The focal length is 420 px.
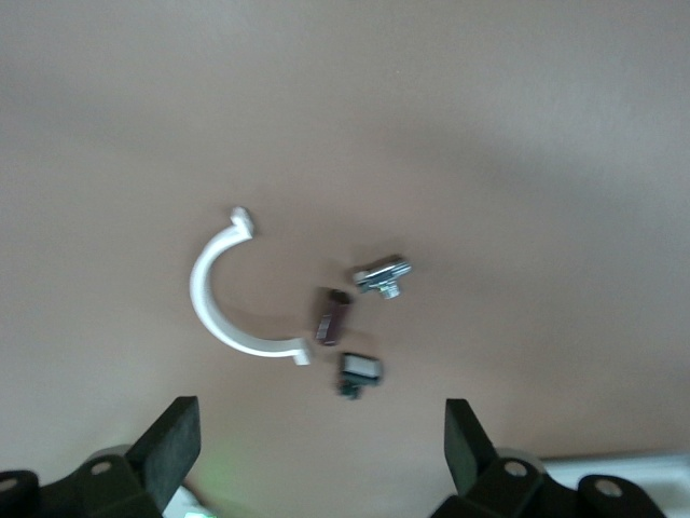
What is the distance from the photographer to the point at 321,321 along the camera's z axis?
48.4cm

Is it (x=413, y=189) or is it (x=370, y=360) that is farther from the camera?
(x=370, y=360)

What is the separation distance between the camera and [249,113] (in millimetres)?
395

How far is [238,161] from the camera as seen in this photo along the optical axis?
41.5 cm

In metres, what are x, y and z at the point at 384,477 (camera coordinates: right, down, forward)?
(0.055, 0.324, 0.630)

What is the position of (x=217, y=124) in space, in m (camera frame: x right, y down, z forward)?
(-0.126, -0.133, 0.399)

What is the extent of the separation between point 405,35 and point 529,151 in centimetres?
16.5

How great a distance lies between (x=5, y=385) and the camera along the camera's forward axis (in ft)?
1.77

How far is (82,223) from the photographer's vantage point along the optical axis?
0.44 metres

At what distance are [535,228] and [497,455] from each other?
38.0 centimetres

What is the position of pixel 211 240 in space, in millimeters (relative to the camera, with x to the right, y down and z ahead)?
(-148, -26, 452)

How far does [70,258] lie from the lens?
460 mm

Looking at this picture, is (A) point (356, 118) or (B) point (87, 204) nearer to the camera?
(A) point (356, 118)

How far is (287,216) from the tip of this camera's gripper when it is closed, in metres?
0.30

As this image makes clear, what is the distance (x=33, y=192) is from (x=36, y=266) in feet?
0.29

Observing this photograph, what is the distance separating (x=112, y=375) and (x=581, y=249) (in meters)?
0.59

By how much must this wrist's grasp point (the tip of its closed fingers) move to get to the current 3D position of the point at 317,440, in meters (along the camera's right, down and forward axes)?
(-0.034, 0.190, 0.429)

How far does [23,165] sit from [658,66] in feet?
2.02

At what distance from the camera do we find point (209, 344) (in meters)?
0.52

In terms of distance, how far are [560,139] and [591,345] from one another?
0.27 metres

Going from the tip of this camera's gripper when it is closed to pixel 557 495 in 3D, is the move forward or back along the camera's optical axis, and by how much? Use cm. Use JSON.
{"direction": "back", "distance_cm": 6.2}

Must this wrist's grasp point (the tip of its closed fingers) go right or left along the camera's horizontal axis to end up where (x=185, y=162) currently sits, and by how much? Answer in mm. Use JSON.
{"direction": "left", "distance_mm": 151}

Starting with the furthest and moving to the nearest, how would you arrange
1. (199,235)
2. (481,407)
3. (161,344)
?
1. (481,407)
2. (161,344)
3. (199,235)

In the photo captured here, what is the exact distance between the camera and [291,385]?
21.52 inches

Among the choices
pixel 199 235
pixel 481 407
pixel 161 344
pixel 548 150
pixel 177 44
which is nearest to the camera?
pixel 177 44

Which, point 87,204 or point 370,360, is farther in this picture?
point 370,360

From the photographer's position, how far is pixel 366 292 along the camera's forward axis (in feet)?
1.59
